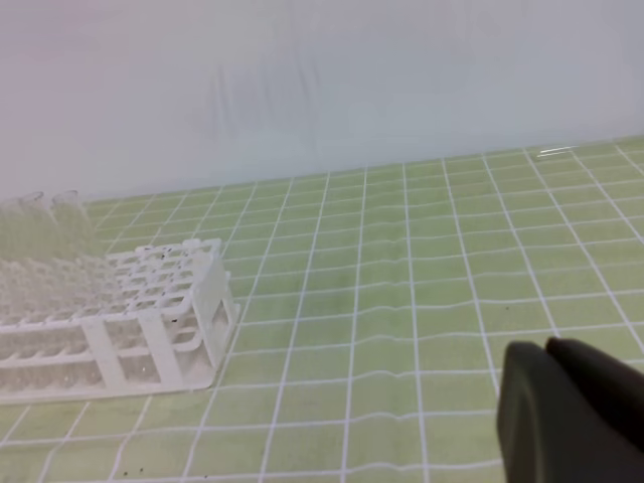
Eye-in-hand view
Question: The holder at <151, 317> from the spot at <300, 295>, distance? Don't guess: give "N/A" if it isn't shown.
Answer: approx. 0.149 metres

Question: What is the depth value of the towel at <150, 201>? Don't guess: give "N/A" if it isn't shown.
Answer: N/A

